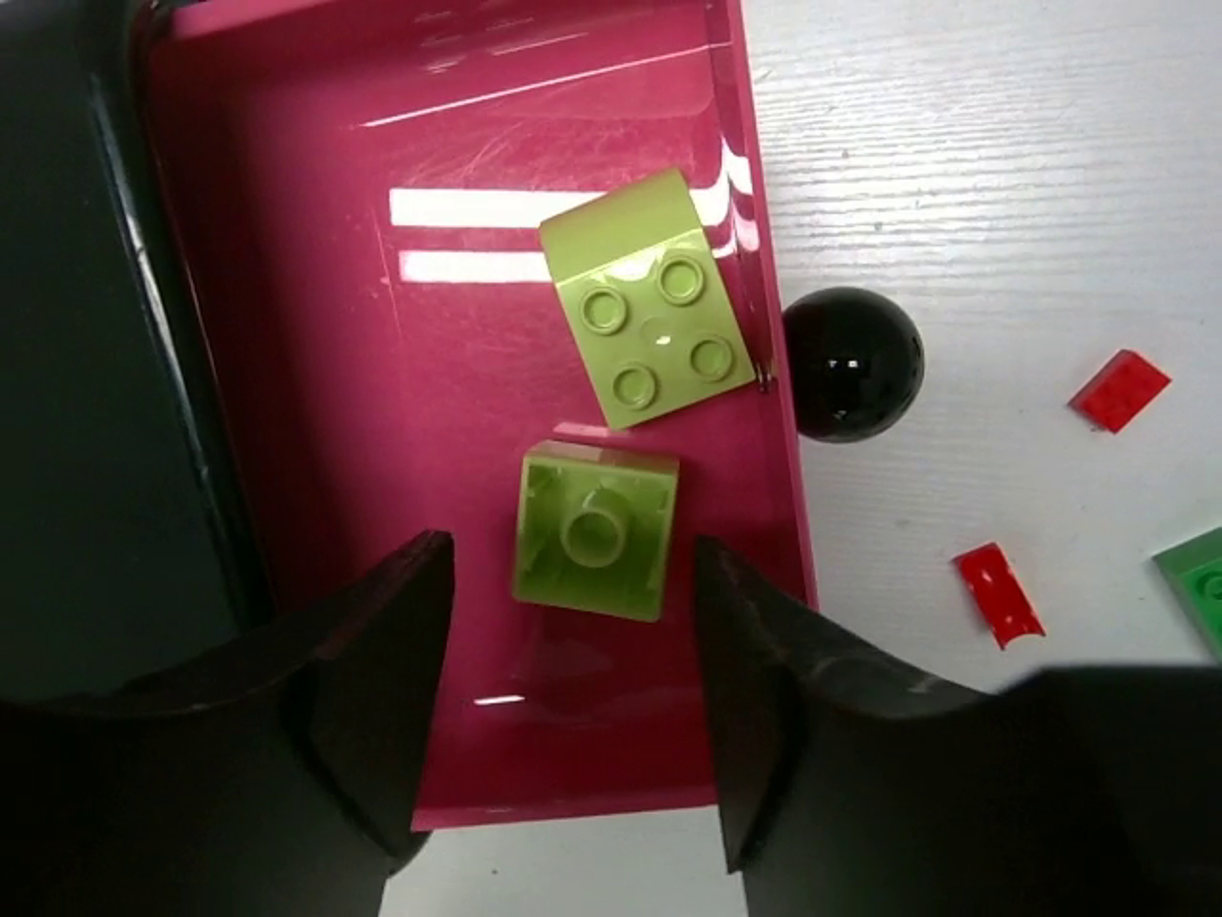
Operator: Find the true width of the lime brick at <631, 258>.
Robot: approximately 3.0 centimeters
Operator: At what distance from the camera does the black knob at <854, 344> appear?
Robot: approximately 13.6 centimeters
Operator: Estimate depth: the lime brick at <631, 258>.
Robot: approximately 14.5 centimeters
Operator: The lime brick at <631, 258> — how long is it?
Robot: approximately 4.6 centimeters
